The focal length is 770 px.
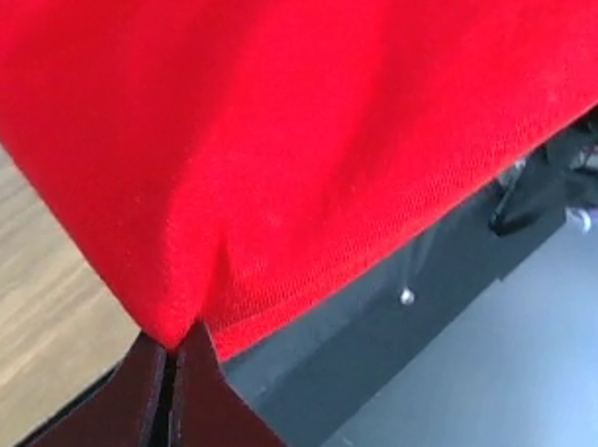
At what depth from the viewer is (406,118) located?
0.14m

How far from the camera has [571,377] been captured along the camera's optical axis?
58.5cm

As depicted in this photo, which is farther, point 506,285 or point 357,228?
point 506,285

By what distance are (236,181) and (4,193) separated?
0.16 m

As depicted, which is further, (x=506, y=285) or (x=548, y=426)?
(x=548, y=426)

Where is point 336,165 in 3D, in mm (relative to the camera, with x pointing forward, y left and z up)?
(142, -6, 10)

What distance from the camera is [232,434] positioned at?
87 mm

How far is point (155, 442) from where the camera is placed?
89mm

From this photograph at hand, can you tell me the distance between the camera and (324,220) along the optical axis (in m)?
0.14

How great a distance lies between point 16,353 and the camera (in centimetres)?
29.1

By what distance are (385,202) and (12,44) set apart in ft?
0.38

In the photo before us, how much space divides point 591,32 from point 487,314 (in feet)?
1.17

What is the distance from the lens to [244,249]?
5.37 inches

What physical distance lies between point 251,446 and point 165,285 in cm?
5.1

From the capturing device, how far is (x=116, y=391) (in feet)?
0.33

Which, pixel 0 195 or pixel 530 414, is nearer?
pixel 0 195

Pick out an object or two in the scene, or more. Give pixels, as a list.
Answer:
- red t-shirt (320, 12)

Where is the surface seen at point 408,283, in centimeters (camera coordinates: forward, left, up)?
(42.9, -5.9, -3.3)
